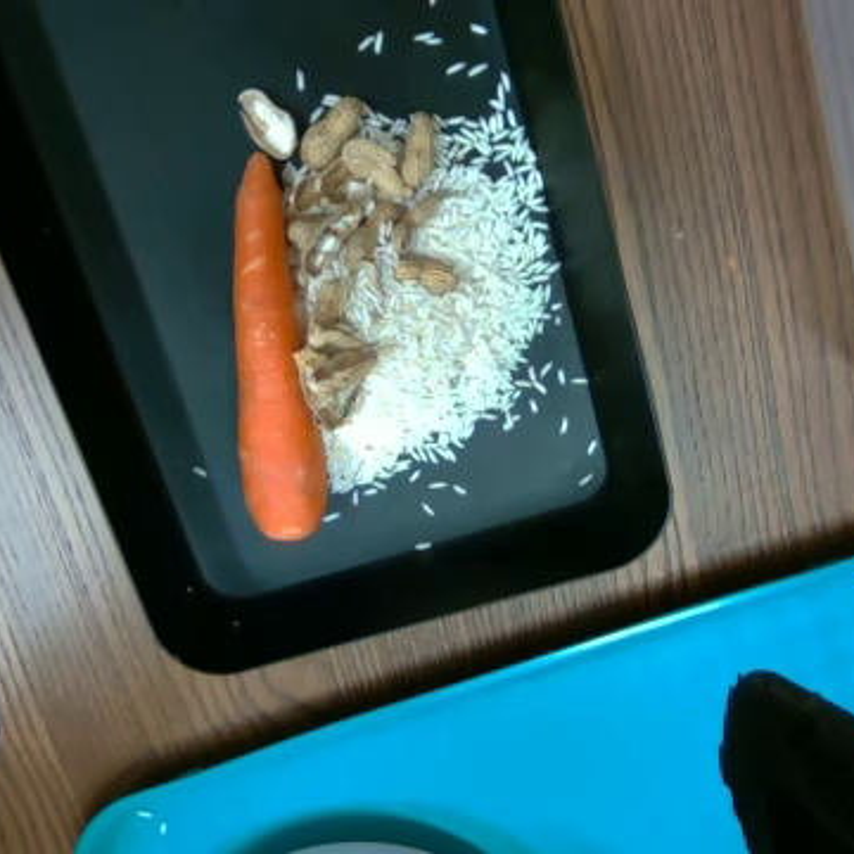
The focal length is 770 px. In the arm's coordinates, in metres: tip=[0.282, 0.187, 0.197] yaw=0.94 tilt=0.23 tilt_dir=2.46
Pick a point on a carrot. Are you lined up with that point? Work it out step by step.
Carrot: pixel (281, 451)
Where the gripper would land: (354, 412)
Gap right in the picture ≈ -0.026 m
Gap up in the picture ≈ -0.014 m
Picture right, in the arm's axes = (cos(yaw), sin(yaw)) = (cos(0.94), sin(0.94)) = (0.590, 0.808)
Picture up, in the arm's axes = (-sin(yaw), cos(yaw)) = (-0.808, 0.590)
Move = gap right × picture right + gap up × picture up = -0.026 × (0.590, 0.808) + (-0.014) × (-0.808, 0.590) = (-0.004, -0.029) m
Target = tip + move = (0.282, 0.187) + (-0.004, -0.029) = (0.278, 0.158) m
Length of the move = √((-0.004)² + (-0.029)²) = 0.029 m
Lined up (within 0.02 m)? 0.029 ≥ 0.02, so no
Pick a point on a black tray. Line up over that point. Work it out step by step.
Black tray: pixel (86, 86)
Where the gripper would land: (354, 412)
Gap right in the picture ≈ -0.094 m
Gap up in the picture ≈ 0.110 m
Picture right, in the arm's axes = (cos(yaw), sin(yaw)) = (cos(0.94), sin(0.94)) = (0.590, 0.808)
Picture up, in the arm's axes = (-sin(yaw), cos(yaw)) = (-0.808, 0.590)
Move = gap right × picture right + gap up × picture up = -0.094 × (0.590, 0.808) + 0.110 × (-0.808, 0.590) = (-0.144, -0.011) m
Target = tip + move = (0.282, 0.187) + (-0.144, -0.011) = (0.138, 0.176) m
Length of the move = √((-0.144)² + (-0.011)²) = 0.144 m
Lined up before the move (within 0.02 m)? 0.144 ≥ 0.02, so no
